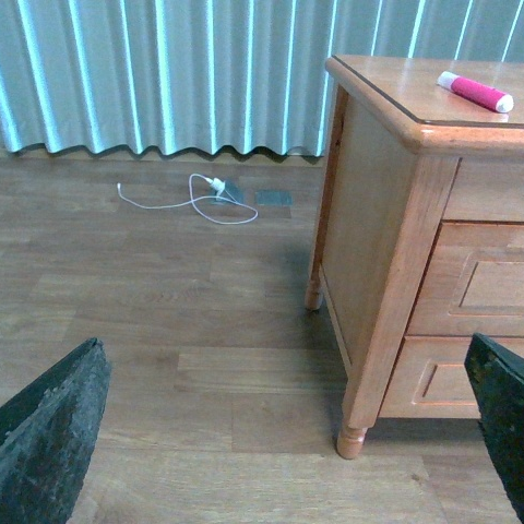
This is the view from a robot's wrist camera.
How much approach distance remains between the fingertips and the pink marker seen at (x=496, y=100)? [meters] 0.339
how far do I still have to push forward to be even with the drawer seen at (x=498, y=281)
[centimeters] 31.3
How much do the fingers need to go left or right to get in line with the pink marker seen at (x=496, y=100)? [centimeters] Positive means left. -22.5
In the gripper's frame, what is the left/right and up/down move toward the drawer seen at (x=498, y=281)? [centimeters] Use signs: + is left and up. [-26.6, -17.2]
